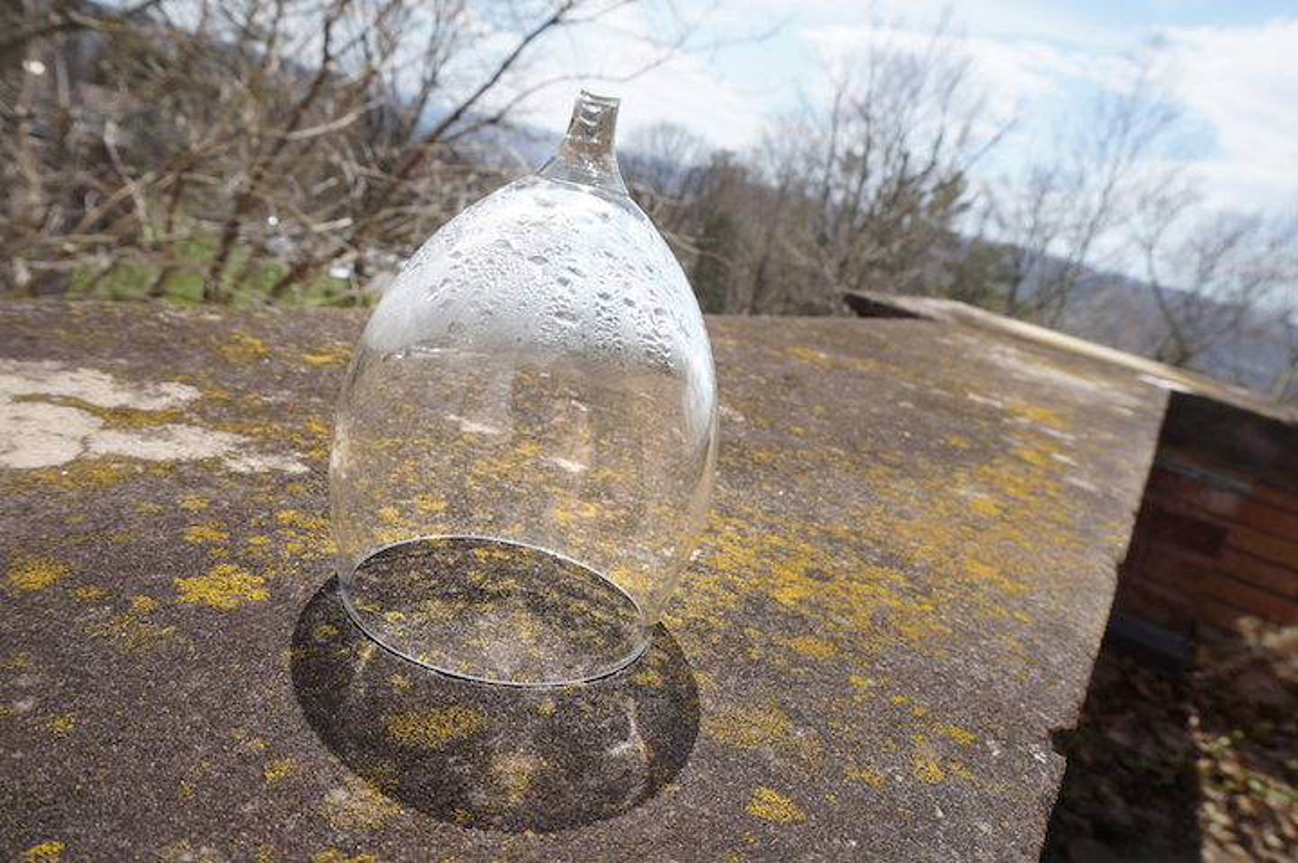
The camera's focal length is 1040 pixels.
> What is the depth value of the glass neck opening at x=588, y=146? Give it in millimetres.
229 millimetres.
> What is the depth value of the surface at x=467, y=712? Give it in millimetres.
197 millimetres.
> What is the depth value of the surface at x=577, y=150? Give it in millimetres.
230 millimetres.
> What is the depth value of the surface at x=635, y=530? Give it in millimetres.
250 millimetres.
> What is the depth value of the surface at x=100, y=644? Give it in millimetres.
192 millimetres.
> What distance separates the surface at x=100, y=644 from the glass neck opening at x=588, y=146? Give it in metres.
0.140 metres.
